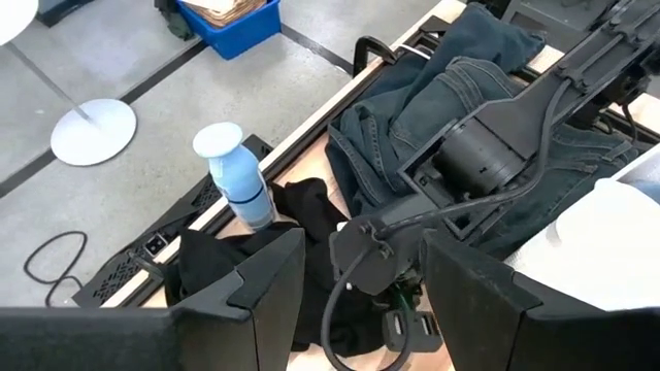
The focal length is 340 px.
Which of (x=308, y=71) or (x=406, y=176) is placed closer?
(x=406, y=176)

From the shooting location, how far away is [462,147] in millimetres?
265

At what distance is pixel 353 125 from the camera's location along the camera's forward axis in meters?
0.58

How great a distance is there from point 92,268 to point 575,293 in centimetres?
170.7

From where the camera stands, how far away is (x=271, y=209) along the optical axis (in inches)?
20.94

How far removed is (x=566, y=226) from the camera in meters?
0.36

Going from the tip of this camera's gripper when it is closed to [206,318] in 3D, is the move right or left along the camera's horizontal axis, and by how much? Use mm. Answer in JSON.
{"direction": "left", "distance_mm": 26}

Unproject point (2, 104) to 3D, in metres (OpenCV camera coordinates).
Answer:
(-1.862, -0.476, 1.864)

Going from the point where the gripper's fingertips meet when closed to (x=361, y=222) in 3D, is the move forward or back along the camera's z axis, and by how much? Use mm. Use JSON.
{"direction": "forward", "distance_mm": 155}

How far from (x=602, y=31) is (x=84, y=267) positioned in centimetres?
180.7

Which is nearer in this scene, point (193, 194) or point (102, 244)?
point (193, 194)

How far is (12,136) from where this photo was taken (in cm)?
176.1

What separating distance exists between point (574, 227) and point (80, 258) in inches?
69.81

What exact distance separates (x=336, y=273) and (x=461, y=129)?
167 mm

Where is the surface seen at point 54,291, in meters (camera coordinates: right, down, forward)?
(-1.164, 0.426, 1.377)

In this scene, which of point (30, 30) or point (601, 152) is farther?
point (30, 30)

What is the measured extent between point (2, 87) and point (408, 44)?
2.41 m

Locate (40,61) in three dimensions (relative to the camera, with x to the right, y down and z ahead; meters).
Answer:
(-1.801, -0.788, 2.034)

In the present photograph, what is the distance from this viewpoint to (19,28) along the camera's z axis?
1083 mm

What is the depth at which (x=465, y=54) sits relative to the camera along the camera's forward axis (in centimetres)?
68.9

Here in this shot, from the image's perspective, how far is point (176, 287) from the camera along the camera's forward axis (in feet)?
1.61

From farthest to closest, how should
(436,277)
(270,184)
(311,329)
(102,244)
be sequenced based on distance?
(102,244) > (270,184) > (311,329) > (436,277)

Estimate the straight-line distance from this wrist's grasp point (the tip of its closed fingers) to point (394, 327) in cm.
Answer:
24.4

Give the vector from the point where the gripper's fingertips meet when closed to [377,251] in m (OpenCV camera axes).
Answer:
(0.024, 0.029, 0.148)

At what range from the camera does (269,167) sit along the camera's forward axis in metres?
0.61

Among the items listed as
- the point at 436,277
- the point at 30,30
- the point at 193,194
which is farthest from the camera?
the point at 30,30

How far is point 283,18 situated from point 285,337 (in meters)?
2.51
